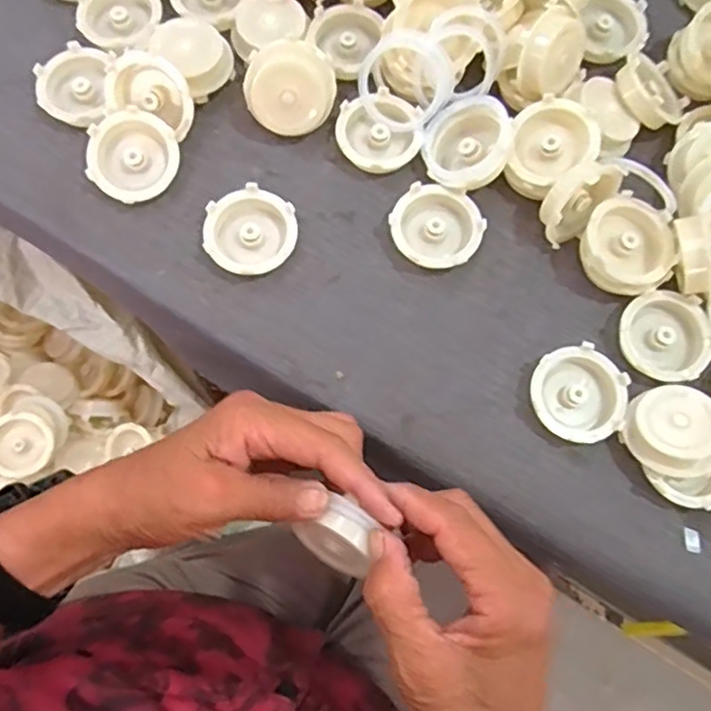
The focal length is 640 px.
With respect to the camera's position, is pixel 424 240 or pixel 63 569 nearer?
pixel 63 569

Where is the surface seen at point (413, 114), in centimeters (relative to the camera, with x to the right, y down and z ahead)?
(3.9, -16.4, 43.4)

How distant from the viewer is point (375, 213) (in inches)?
17.15

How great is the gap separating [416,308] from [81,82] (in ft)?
0.917

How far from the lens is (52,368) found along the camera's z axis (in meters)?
0.659

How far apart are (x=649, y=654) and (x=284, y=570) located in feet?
2.635

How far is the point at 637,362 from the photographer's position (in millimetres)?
399

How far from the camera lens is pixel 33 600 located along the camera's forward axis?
0.316 m

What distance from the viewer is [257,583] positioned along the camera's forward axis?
1.592ft

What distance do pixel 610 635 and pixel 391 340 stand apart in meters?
0.864

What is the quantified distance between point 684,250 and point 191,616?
0.383 metres

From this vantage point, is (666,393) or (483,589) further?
(666,393)

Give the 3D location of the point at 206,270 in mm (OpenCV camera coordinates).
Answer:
(-97, -56, 416)

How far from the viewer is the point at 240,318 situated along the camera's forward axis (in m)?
0.407

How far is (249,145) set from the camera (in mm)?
445

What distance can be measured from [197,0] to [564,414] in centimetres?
39.8

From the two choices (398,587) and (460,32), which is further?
(460,32)

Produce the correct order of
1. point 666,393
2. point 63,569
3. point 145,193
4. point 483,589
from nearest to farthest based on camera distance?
point 483,589, point 63,569, point 666,393, point 145,193

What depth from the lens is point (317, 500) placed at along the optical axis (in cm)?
30.3

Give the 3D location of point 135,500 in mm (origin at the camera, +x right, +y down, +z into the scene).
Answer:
(-101, 66, 293)

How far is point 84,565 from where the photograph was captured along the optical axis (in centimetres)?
32.1

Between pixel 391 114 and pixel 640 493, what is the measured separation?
11.68 inches

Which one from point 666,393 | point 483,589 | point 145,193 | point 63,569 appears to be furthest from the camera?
point 145,193
